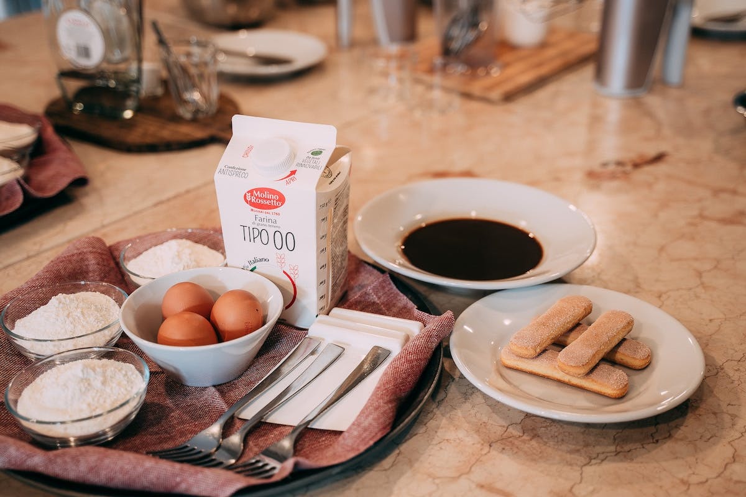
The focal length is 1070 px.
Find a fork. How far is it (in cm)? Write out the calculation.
Location: (216, 429)
Endpoints: (171, 459), (318, 340)
Size in pixels = √((318 − 171)² + (459 − 340)²) = 189 px
Physical size ≈ 15.0 cm
Distance = focal length × physical size ÷ size in pixels = 1070 × 15.0 ÷ 189 = 84.9 cm
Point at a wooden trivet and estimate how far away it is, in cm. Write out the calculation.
Location: (146, 127)
Endpoints: (52, 123), (230, 127)
Size in pixels = √((230 − 52)² + (127 − 123)²) = 178 px
Physical size ≈ 24.0 cm
Distance = focal length × physical size ÷ size in pixels = 1070 × 24.0 ÷ 178 = 144.3 cm
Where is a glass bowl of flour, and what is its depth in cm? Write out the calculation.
Location: (78, 395)
Endpoints: (10, 411), (148, 378)
Size in pixels = √((148 − 10)² + (411 − 378)²) = 142 px
Physical size ≈ 11.0 cm
Distance = focal length × physical size ÷ size in pixels = 1070 × 11.0 ÷ 142 = 82.9 cm
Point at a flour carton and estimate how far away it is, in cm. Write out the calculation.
Location: (286, 209)
Endpoints: (265, 118), (310, 324)
Size in pixels = √((310 − 265)² + (324 − 118)²) = 211 px
Physical size ≈ 18.2 cm
Distance = focal length × physical size ÷ size in pixels = 1070 × 18.2 ÷ 211 = 92.3 cm
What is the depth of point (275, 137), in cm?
92.4
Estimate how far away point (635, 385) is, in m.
0.881
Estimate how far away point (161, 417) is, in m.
0.867
